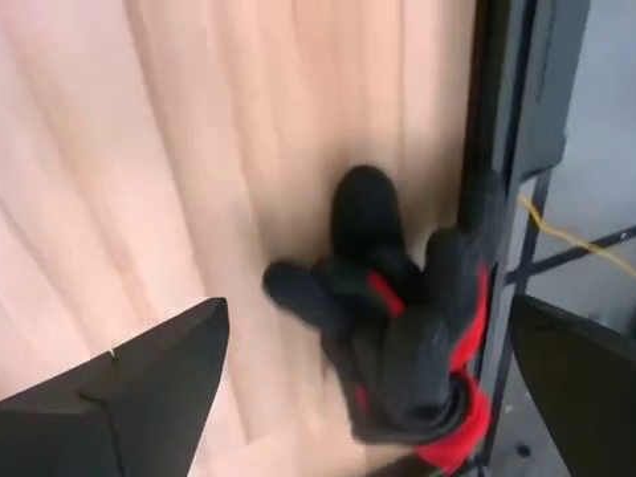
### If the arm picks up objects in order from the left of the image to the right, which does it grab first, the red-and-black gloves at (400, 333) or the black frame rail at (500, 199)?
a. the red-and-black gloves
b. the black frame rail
a

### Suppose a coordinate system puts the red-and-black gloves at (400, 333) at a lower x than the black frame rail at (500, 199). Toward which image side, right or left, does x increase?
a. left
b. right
b

